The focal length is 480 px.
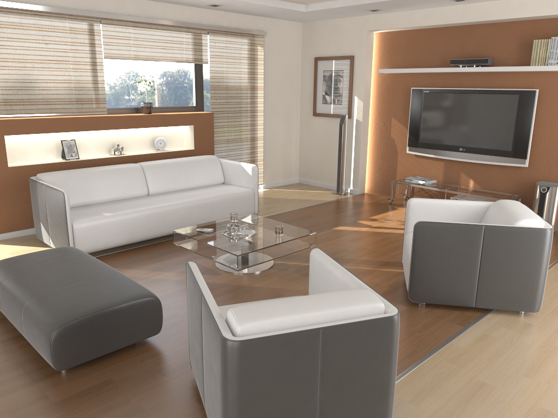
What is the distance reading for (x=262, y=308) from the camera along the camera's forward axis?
1893mm

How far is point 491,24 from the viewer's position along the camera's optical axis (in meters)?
5.72

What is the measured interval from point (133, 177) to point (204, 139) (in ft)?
4.93

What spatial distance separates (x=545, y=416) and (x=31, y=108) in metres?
5.09

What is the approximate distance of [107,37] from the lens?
17.7ft

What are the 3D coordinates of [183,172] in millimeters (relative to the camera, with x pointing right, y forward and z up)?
(-1113, 5625, 428)

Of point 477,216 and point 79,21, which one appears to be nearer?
point 477,216

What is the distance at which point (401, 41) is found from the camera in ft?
21.6

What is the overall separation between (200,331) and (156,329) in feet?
2.85

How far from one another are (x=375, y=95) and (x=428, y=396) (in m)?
5.26

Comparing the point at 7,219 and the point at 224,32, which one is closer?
the point at 7,219

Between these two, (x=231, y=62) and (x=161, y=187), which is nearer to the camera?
(x=161, y=187)

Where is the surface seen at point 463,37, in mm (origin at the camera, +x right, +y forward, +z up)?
(2283, 5981, 2128)

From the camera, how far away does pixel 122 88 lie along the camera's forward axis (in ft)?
19.4

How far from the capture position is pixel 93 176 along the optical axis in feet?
16.1

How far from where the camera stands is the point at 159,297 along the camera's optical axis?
3.63 metres

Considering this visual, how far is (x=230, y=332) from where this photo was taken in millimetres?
1819

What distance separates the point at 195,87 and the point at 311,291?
458 centimetres

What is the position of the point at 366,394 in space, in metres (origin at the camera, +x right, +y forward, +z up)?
(0.36, 1.99, -0.76)

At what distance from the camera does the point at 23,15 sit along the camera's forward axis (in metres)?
4.78

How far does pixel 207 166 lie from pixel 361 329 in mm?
4254

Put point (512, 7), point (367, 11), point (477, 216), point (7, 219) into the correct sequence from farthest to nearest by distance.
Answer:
point (367, 11) > point (512, 7) > point (7, 219) > point (477, 216)

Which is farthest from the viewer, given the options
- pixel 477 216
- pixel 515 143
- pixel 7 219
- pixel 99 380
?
pixel 515 143
